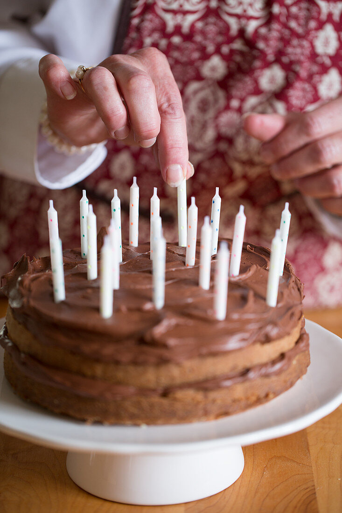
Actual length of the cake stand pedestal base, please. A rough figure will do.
roughly 5 inches
